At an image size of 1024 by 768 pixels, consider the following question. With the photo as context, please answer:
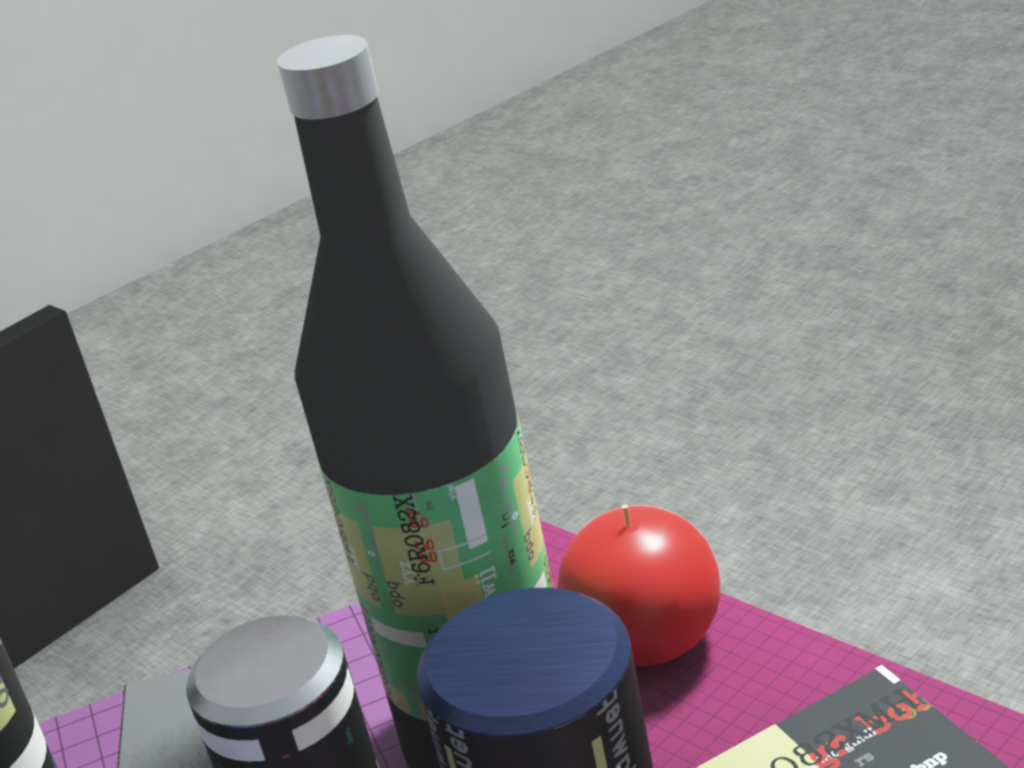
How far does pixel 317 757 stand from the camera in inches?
20.97

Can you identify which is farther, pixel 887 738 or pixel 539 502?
pixel 539 502

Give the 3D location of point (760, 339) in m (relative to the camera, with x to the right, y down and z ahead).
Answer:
(0.395, -0.071, 2.604)

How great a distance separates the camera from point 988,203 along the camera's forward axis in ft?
9.38

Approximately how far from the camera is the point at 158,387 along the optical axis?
282.6 cm

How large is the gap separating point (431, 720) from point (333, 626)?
222 mm

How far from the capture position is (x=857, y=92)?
3.37m

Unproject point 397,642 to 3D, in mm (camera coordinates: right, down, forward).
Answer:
(-44, 98, 622)

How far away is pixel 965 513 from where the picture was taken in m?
2.14

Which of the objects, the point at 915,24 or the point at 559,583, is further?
the point at 915,24

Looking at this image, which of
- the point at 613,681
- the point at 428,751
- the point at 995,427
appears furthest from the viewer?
the point at 995,427

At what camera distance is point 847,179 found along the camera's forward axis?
3.04 metres

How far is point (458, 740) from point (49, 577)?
1792mm

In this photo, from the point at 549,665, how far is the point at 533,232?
2563mm

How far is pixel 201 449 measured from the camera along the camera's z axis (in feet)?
8.61

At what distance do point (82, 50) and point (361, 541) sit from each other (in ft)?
8.54

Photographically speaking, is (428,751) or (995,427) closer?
(428,751)

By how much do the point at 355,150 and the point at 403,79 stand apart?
3012 mm

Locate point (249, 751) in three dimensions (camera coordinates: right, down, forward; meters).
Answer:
(-0.084, 0.118, 0.525)

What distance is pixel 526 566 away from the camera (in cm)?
61.7

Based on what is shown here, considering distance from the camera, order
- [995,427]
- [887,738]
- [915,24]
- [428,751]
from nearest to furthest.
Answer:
[887,738]
[428,751]
[995,427]
[915,24]

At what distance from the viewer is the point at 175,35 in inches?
122.72

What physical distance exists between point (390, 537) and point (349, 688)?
6.7 cm
